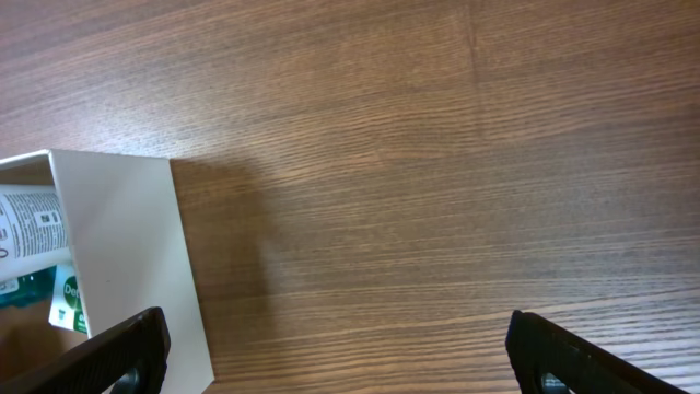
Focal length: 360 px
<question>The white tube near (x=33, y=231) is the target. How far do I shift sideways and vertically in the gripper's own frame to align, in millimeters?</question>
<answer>179 to the left, 30 down</answer>
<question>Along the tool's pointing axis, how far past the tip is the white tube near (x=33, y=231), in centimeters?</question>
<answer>10.1</answer>
